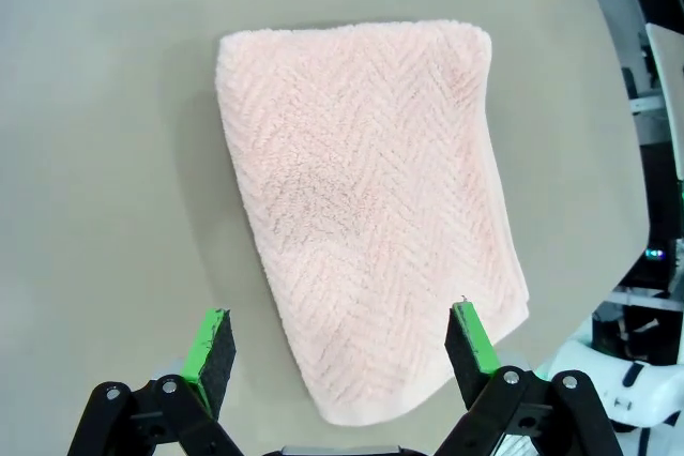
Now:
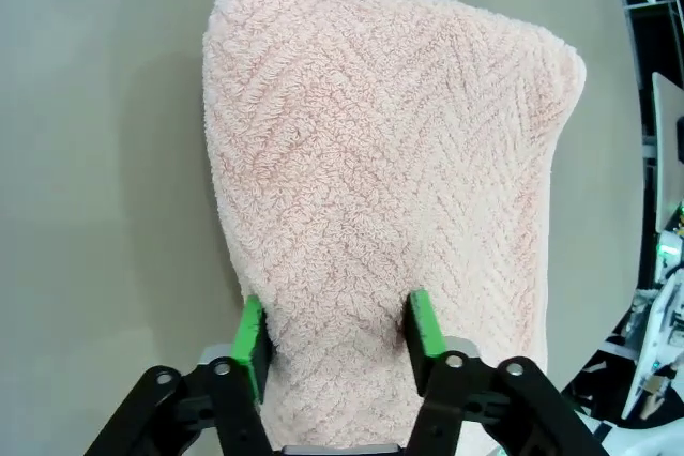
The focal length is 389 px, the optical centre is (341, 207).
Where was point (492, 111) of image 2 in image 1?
[414, 90]
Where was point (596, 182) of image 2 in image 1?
[573, 133]
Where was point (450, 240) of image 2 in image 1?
[394, 179]
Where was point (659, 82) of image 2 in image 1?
[654, 33]
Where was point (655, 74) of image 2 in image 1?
[648, 25]
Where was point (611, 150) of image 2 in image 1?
[587, 103]
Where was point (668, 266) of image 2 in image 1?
out of view
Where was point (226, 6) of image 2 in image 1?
[224, 61]
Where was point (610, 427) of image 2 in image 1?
[642, 366]
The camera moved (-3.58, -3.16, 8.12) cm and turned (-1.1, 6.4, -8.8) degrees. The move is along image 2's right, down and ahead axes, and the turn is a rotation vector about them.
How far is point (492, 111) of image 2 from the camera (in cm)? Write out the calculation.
Match in image 1: (414, 90)
Lens distortion: too large to triangulate
Depth ≈ 15.5 cm
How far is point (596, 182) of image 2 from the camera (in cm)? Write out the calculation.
Match in image 1: (573, 133)
Lens distortion: too large to triangulate
Depth ≈ 39.0 cm
